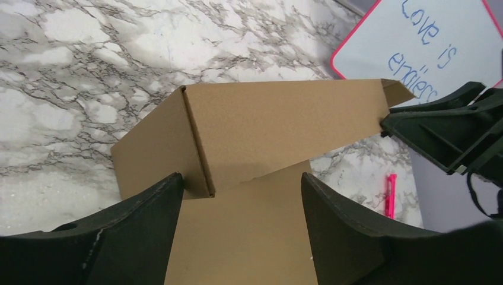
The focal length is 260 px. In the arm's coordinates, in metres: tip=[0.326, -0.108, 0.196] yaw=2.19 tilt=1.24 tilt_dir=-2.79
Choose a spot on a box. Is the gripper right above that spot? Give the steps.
Box: pixel (235, 133)
Where the gripper would land: (241, 178)
Error right in the image ≈ -0.005 m
Error up in the image ≈ 0.026 m
Image right, in the arm's axes = (cos(yaw), sin(yaw)) = (cos(2.19), sin(2.19)) = (-0.580, 0.814)
Image up, in the arm's axes = (-sin(yaw), cos(yaw)) = (-0.814, -0.580)
Move = error right * image right + error up * image up = -0.005 * (-0.580, 0.814) + 0.026 * (-0.814, -0.580) = (-0.018, -0.019) m
New position = tip + move = (0.326, -0.108) + (-0.018, -0.019) = (0.308, -0.127) m
Length of the move = sqrt((-0.018)^2 + (-0.019)^2) = 0.026 m
Lined up (within 0.02 m)? 0.026 >= 0.02, so no
